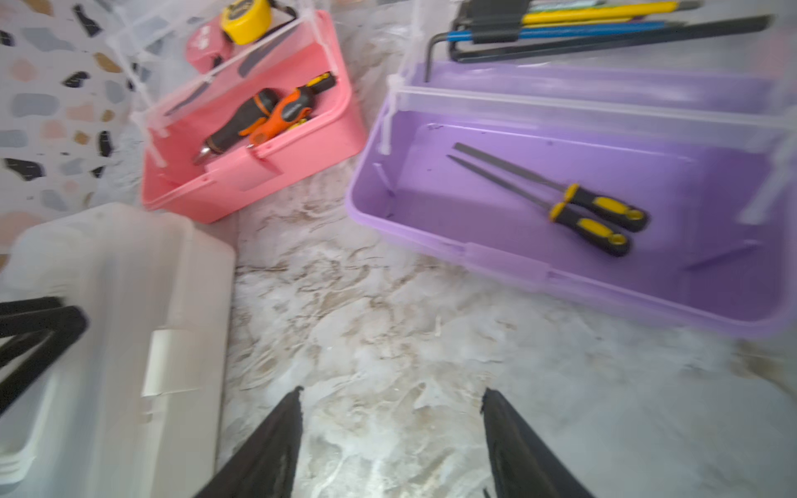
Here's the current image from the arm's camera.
[request] Say whether the pink toolbox at pixel (206, 191) is less than 200mm from the pincer tips.
[reply] No
